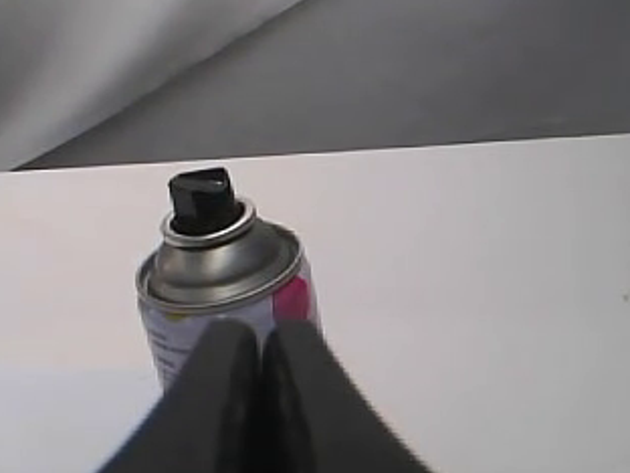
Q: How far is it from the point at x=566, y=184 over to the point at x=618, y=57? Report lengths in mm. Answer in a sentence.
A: The point at x=618, y=57 lies at a distance from the point at x=566, y=184 of about 378 mm.
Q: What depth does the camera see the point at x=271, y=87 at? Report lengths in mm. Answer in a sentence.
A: In camera coordinates, the point at x=271, y=87 has a depth of 1011 mm.
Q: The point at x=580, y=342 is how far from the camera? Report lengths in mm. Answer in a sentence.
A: The estimated depth of the point at x=580, y=342 from the camera is 490 mm.
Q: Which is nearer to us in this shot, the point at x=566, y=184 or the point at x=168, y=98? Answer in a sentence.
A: Between the point at x=566, y=184 and the point at x=168, y=98, the lens is nearest to the point at x=566, y=184.
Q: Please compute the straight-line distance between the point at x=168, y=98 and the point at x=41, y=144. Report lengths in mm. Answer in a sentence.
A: The distance of the point at x=168, y=98 from the point at x=41, y=144 is about 160 mm.
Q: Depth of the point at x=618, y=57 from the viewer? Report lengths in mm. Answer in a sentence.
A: In camera coordinates, the point at x=618, y=57 has a depth of 958 mm.
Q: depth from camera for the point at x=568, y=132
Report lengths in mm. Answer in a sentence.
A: Judging by eye, the point at x=568, y=132 is 1000 mm from the camera.
